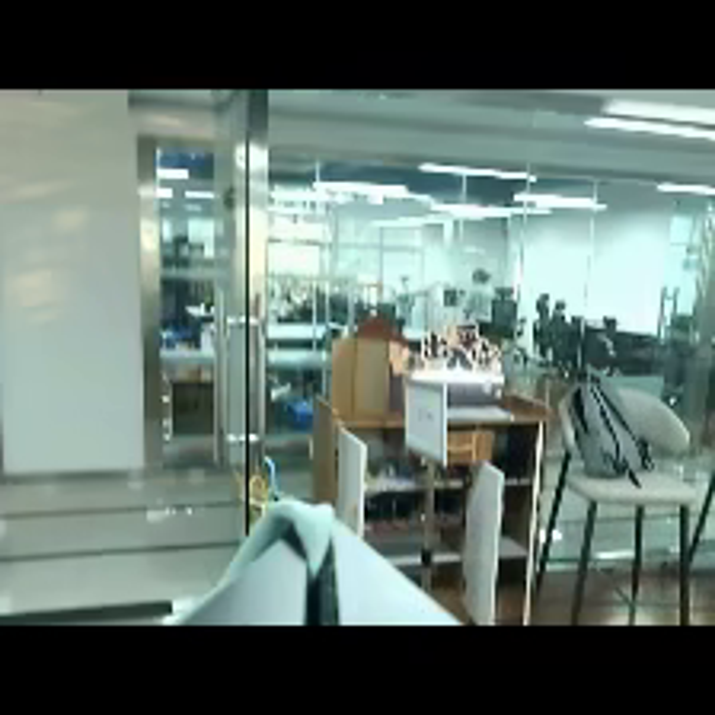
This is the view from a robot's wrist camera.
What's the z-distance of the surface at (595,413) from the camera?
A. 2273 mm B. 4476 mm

A.

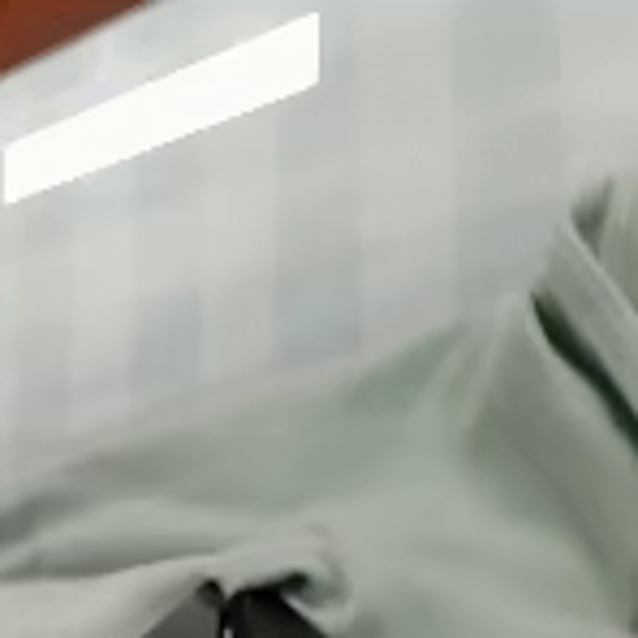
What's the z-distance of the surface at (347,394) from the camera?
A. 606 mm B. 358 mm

B.

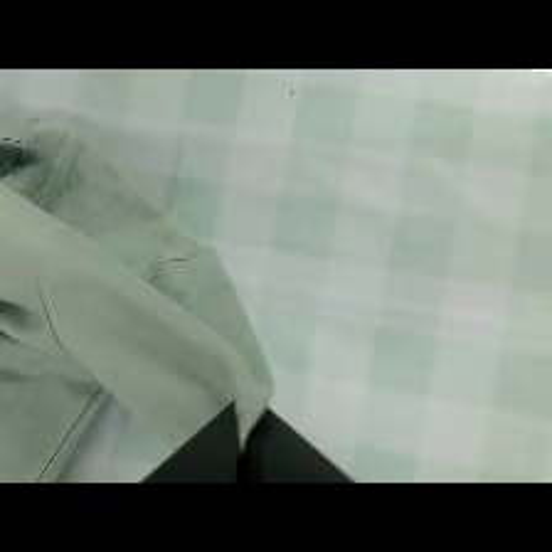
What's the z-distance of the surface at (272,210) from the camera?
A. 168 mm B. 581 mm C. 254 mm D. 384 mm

D.

